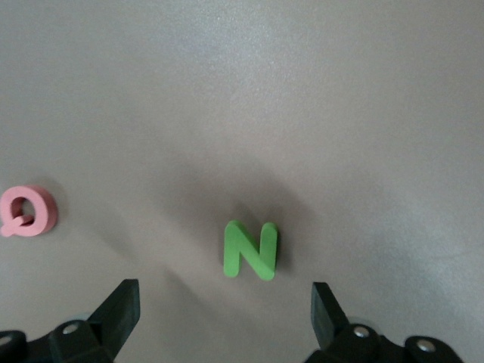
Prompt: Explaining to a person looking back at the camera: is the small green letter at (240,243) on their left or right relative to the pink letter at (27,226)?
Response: left

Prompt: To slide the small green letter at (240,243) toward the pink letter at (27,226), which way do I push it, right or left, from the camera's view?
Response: left

